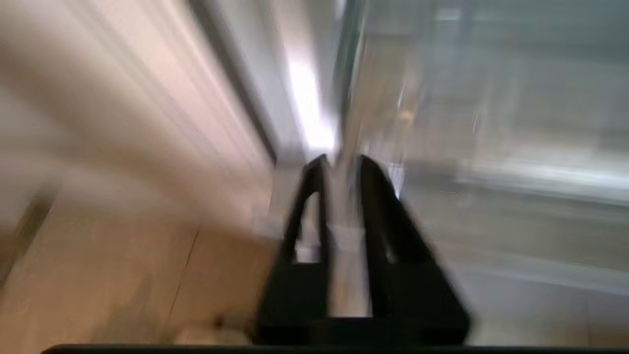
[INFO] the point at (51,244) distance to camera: 114.4 cm.
